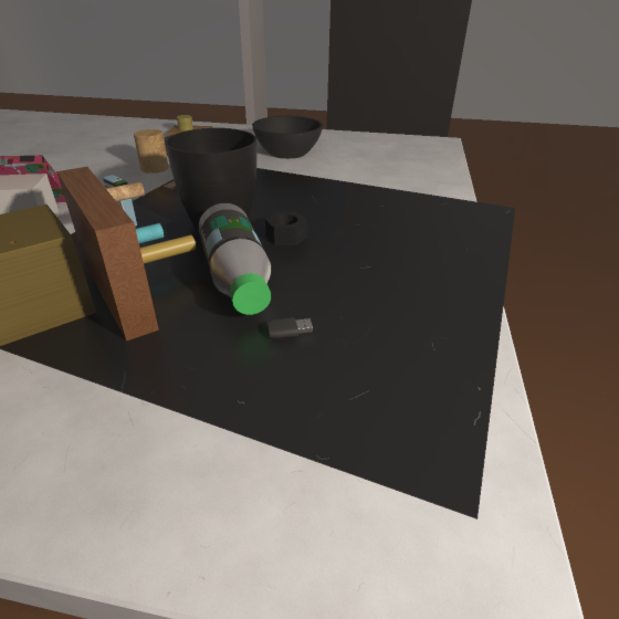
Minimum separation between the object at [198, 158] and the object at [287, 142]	16.6 cm
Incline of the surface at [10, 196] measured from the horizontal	89°
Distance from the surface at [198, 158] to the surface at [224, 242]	11.1 cm
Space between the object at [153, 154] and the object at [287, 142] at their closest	13.2 cm
